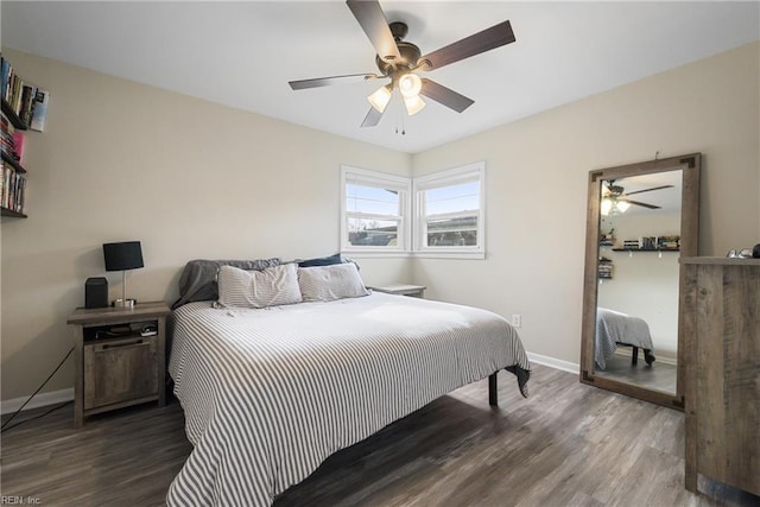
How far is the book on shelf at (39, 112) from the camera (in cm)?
228.9
